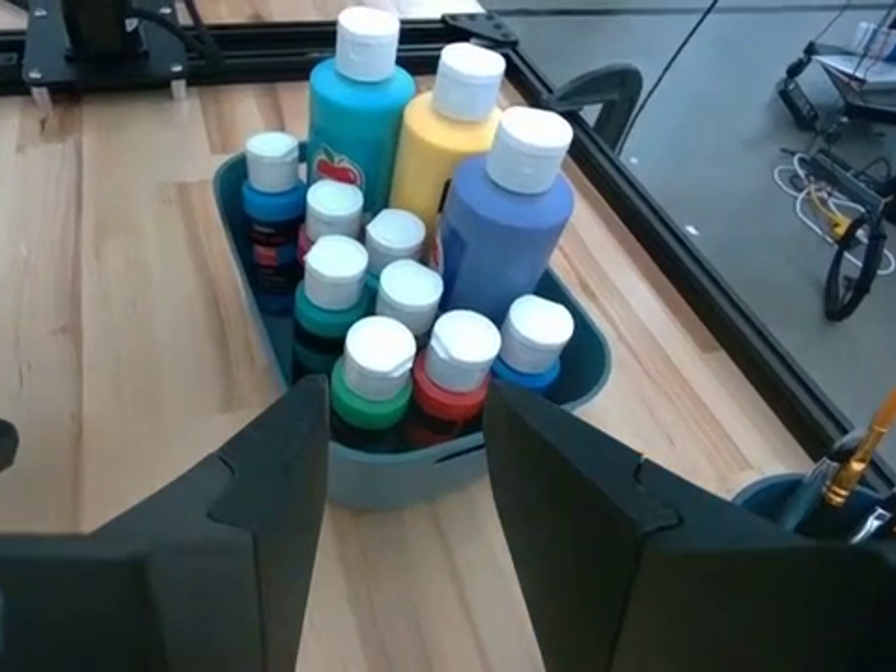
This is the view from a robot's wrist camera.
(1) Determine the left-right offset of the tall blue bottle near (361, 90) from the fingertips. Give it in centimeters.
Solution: 1.0 to the left
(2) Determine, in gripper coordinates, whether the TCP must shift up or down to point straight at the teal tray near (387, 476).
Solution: down
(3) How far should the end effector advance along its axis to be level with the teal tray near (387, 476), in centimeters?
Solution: 11.2
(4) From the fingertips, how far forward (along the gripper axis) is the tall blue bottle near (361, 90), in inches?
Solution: 7.8
